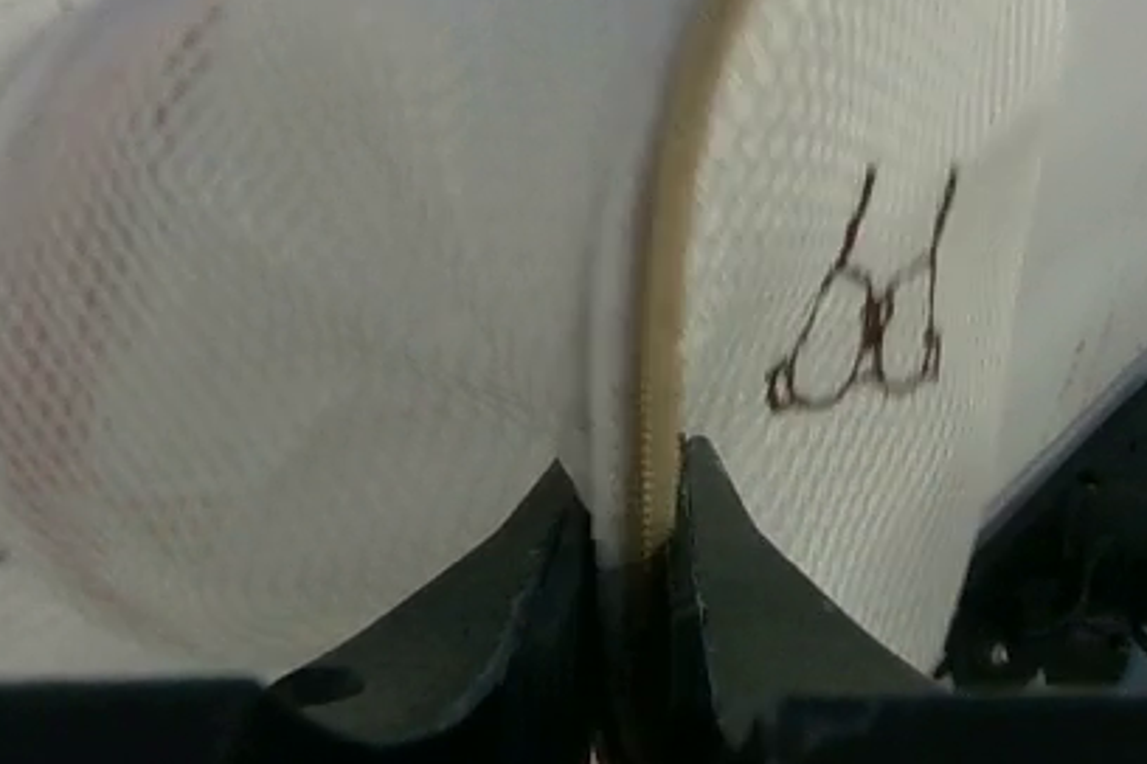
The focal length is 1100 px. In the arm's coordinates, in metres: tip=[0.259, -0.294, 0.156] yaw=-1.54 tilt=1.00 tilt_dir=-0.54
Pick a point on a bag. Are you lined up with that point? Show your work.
Bag: at (335, 248)
Spot straight below the gripper: (262, 327)
Offset right in the picture ≈ -0.017 m (as if seen from straight overhead; perspective puts the point's pixel right of the landing spot)
Offset up in the picture ≈ 0.024 m
Picture right, in the arm's axes = (cos(yaw), sin(yaw)) = (cos(-1.54), sin(-1.54)) = (0.031, -1.000)
Picture up, in the arm's axes = (-sin(yaw), cos(yaw)) = (1.000, 0.031)
Move = offset right × picture right + offset up × picture up = -0.017 × (0.031, -1.000) + 0.024 × (1.000, 0.031) = (0.023, 0.018) m
Goal = tip + move = (0.259, -0.294) + (0.023, 0.018) = (0.282, -0.276) m
Length of the move = √(0.023² + 0.018²) = 0.029 m
Lined up (within 0.02 m)? 0.029 ≥ 0.02, so no
